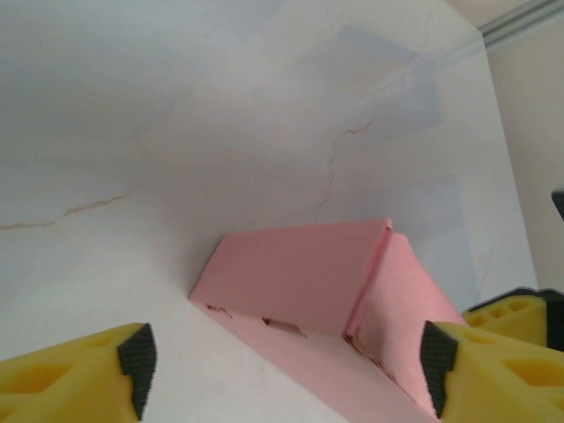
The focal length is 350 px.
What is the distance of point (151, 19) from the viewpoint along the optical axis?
18.0 cm

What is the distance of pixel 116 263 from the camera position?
0.150 metres

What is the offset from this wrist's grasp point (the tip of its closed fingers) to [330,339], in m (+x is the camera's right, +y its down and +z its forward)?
(0.013, 0.003, 0.008)

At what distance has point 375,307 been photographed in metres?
0.102

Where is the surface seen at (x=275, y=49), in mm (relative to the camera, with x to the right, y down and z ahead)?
(-5, -112, 241)

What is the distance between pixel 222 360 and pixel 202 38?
0.179 meters

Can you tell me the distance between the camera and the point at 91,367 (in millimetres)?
68

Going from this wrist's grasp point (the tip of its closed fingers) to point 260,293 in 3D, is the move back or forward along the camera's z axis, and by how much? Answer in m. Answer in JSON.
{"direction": "forward", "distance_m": 0.037}

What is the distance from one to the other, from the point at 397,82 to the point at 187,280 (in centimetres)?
30.0

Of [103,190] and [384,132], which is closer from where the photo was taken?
[103,190]

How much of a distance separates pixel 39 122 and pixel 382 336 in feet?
0.500

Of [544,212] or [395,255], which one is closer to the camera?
[395,255]

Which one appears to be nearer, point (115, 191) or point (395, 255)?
point (395, 255)

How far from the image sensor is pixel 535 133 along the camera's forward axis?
60.8 centimetres

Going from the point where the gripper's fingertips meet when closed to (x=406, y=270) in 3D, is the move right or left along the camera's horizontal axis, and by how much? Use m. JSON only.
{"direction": "right", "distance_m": 0.040}

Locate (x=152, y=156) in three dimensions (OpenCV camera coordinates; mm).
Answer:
(-64, -27, 168)

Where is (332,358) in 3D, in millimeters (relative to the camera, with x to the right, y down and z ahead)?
(17, 50, 117)

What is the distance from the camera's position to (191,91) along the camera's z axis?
0.623 feet

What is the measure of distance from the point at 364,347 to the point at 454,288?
308 mm

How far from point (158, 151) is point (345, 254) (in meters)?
0.110

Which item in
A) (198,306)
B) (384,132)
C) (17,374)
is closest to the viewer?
(17,374)

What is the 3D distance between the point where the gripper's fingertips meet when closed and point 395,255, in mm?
43

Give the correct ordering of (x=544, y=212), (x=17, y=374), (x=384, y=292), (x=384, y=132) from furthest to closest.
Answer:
(x=544, y=212) → (x=384, y=132) → (x=384, y=292) → (x=17, y=374)

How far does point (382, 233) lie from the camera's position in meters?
0.108

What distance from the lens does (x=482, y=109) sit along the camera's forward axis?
1.746ft

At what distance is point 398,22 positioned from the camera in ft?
1.257

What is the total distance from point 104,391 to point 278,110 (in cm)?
19.5
